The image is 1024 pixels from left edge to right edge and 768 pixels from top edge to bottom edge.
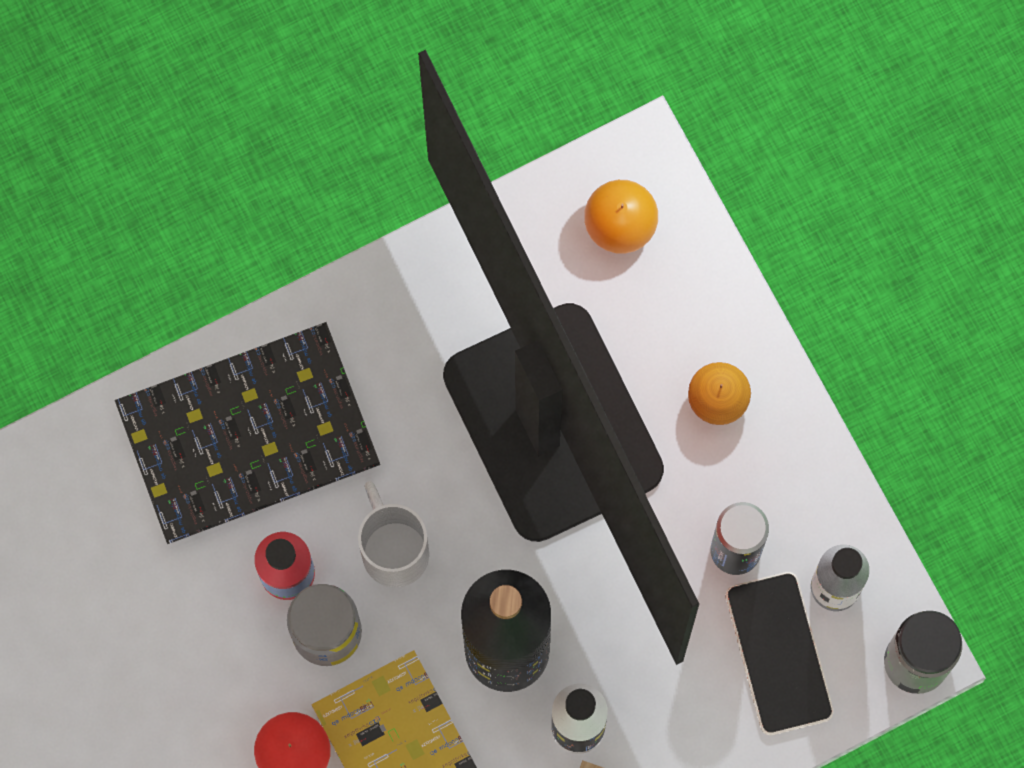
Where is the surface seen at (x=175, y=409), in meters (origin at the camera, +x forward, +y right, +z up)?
(3.880, -0.352, -0.027)

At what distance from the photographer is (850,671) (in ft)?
12.565

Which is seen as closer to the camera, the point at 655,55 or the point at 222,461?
the point at 222,461

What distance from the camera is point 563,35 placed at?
182.72 inches

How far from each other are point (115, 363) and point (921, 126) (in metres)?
1.040

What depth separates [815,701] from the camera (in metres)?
3.815

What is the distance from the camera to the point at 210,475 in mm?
3865

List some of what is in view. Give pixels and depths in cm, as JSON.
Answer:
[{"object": "book", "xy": [247, 432], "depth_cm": 387.5}]

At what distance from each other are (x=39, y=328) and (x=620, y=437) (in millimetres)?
984

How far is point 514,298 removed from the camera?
12.041 ft

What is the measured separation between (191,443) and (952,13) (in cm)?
128.8

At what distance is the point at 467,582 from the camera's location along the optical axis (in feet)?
12.637

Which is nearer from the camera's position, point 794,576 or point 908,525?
point 794,576

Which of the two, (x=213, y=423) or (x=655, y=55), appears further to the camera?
(x=655, y=55)

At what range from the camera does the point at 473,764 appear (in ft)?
12.454

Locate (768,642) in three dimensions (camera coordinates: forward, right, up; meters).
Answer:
(3.829, 0.265, -0.267)

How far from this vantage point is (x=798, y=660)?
382.4 cm

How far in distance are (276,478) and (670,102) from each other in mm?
986
